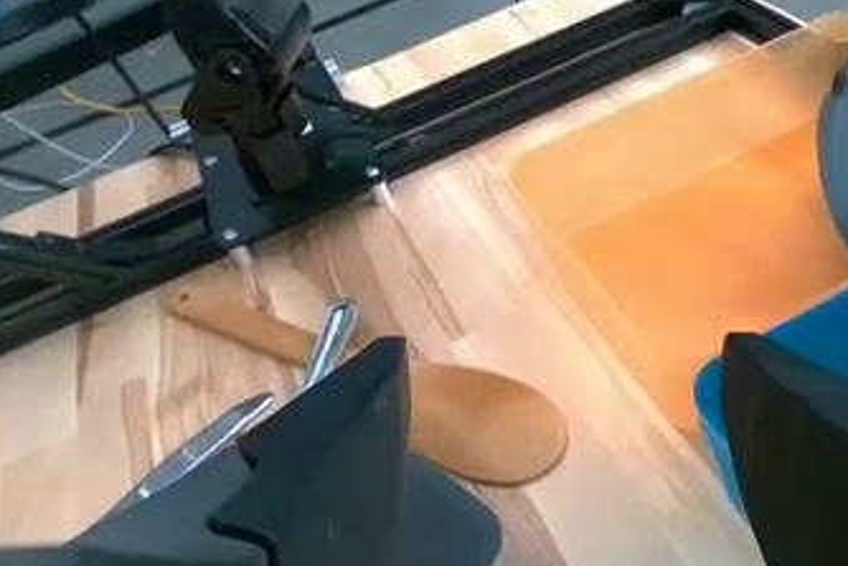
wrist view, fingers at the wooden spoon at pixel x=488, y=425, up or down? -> Down from the camera's view.
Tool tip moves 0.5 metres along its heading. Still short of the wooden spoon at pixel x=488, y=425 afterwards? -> no
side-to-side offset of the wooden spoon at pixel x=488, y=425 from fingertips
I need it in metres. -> 0.017 metres to the left.
